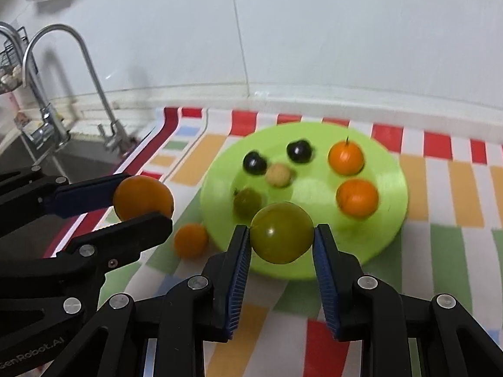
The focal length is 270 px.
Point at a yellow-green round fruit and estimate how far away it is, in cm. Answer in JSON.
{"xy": [281, 231], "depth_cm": 11.2}
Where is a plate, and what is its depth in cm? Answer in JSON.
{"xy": [315, 184], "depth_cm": 29.4}
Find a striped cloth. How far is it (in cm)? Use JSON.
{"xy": [498, 231], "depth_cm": 21.3}
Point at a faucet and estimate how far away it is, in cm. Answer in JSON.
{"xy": [119, 141], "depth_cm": 39.9}
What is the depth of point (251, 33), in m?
0.33
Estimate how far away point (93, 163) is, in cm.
41.2
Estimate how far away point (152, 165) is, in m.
0.36
